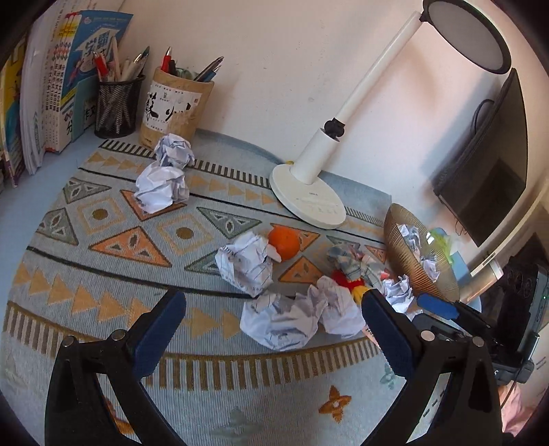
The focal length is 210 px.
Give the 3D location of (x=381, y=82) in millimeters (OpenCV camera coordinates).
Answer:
(222, -297, 308)

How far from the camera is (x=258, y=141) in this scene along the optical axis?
39.1 cm

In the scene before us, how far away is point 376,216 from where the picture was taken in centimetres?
50.0

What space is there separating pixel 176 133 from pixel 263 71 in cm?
18.2

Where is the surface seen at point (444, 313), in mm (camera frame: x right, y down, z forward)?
(196, 96, 165)

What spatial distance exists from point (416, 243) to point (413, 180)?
239 millimetres

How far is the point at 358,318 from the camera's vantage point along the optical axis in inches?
7.42

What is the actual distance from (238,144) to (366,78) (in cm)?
26.6

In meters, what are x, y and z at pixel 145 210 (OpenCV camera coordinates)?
(-0.133, -0.020, 0.193)

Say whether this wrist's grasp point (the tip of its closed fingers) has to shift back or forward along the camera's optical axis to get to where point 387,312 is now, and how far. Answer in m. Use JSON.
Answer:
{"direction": "back", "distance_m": 0.051}

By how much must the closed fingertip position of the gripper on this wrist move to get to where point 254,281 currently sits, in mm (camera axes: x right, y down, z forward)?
(-16, 15, 65)

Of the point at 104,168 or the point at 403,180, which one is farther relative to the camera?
the point at 403,180

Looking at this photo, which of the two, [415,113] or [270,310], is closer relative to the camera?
[270,310]

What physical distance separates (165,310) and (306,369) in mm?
153

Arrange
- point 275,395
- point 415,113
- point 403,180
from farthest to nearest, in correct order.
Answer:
point 403,180 > point 415,113 > point 275,395

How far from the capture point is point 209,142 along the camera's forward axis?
13.90 inches

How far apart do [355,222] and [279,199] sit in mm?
192

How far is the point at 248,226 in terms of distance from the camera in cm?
26.2

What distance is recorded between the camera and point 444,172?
0.44 metres

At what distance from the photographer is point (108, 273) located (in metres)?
0.14

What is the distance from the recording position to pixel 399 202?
58.4 centimetres

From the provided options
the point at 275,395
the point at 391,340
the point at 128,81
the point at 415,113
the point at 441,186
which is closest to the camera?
the point at 391,340

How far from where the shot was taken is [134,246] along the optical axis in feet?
0.56

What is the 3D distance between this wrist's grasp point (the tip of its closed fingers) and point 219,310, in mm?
73

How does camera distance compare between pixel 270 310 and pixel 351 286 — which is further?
pixel 351 286

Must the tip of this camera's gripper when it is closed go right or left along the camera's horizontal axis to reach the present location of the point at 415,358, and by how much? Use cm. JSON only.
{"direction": "right", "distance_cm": 5.2}

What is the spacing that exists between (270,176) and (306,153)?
0.253ft
